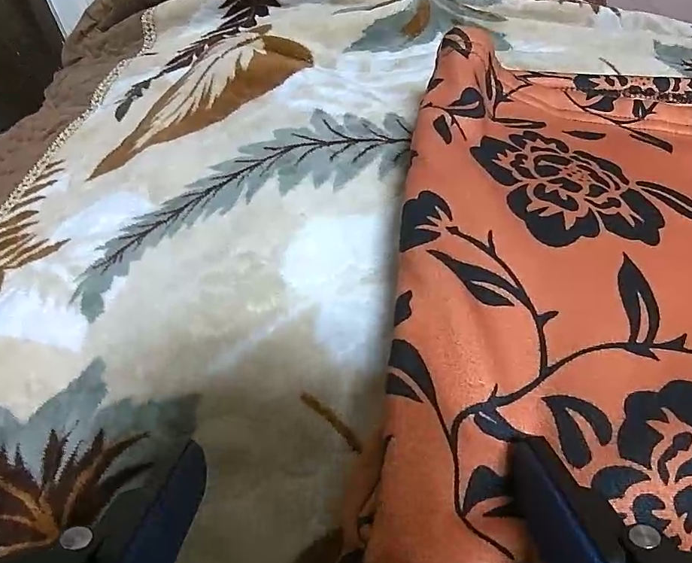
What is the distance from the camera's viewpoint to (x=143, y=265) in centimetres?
20.3

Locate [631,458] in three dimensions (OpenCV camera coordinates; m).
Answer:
(0.073, 0.043, 0.095)

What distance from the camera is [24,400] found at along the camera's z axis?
16.3 cm

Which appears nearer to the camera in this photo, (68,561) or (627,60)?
(68,561)

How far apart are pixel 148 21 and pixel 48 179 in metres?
0.234

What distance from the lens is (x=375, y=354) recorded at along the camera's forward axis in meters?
0.151

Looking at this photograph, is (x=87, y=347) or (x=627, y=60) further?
(x=627, y=60)

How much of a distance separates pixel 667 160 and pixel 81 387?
275 millimetres

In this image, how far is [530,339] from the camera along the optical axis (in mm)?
122

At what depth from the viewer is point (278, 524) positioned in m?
0.118

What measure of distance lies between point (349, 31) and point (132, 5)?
0.291 m

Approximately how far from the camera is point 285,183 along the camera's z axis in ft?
0.703

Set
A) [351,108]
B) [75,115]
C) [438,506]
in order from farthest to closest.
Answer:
[75,115], [351,108], [438,506]

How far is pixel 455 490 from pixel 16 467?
0.541 ft

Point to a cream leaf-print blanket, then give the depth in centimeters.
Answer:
[207,255], 19.4 centimeters

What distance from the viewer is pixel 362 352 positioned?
5.97 inches

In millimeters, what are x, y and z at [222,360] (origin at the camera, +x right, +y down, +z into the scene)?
(-43, 27, 153)

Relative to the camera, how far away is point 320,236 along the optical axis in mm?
188
